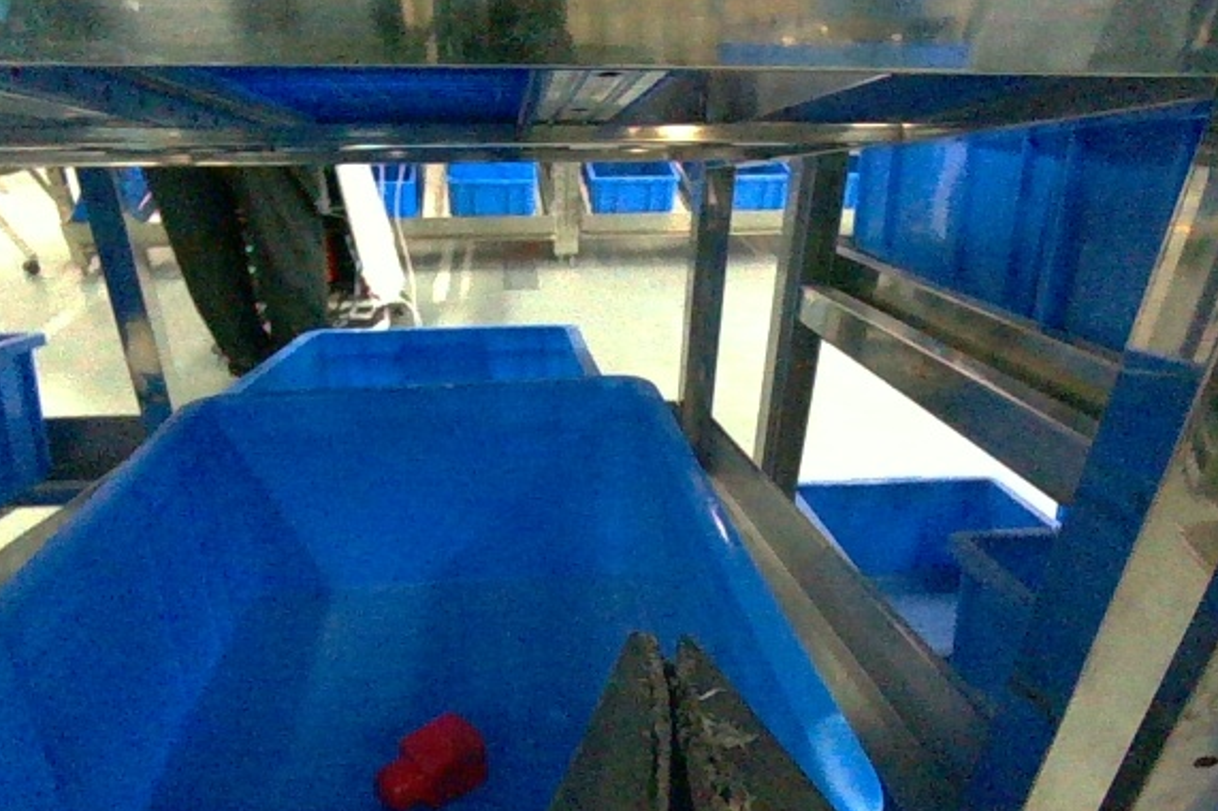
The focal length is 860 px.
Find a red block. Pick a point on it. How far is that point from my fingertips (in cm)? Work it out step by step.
Where the fingertips would meet: pixel (658, 669), depth ≈ 10.1 cm
Red block: pixel (436, 760), depth ≈ 47.1 cm
Forward = object depth - fingertip depth = 47.1 - 10.1 = 37.0 cm
Right of the fingertips ≈ -8.9 cm
Down from the fingertips ≈ 13.4 cm
Straight-line distance = sqrt(forward^2 + right^2 + down^2) = sqrt(37.0^2 + (-8.9)^2 + 13.4^2) = 40.3 cm
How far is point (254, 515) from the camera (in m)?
0.632
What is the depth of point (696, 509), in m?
0.442
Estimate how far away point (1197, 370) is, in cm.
27.9
